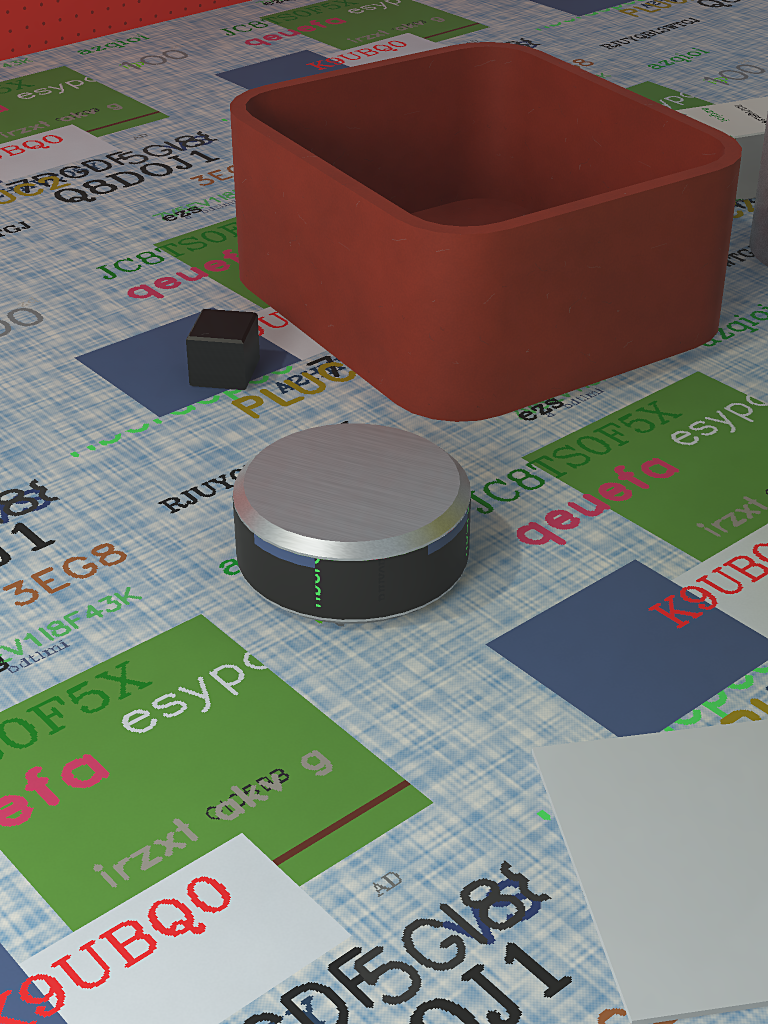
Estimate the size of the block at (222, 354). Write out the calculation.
Physical span ≈ 3.5 cm
Endpoints: (220, 387), (225, 310)
Span in the image = √((225 − 220)² + (387 − 310)²) = 77 px
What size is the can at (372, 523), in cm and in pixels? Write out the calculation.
Physical span ≈ 8.2 cm
Endpoints: (234, 523), (469, 523)
Span in the image = 469 − 234 = 235 px
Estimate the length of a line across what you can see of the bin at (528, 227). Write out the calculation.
Physical span ≈ 23.0 cm
Endpoints: (238, 245), (732, 216)
Span in the image = √((732 − 238)² + (245 − 216)²) = 495 px
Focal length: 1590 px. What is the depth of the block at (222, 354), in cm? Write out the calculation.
Distance = focal length × physical span ÷ span in the image = 1590 × 3.5 ÷ 77 = 72.3 cm
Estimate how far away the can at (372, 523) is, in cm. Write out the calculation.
Distance = focal length × physical span ÷ span in the image = 1590 × 8.2 ÷ 235 = 55.5 cm
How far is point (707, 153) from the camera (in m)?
0.709
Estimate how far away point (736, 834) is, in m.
0.468
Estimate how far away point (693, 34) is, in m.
1.089
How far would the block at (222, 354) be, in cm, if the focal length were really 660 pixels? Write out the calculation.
Distance = focal length × physical span ÷ span in the image = 660 × 3.5 ÷ 77 = 30.0 cm
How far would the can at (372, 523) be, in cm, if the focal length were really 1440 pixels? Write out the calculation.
Distance = focal length × physical span ÷ span in the image = 1440 × 8.2 ÷ 235 = 50.2 cm
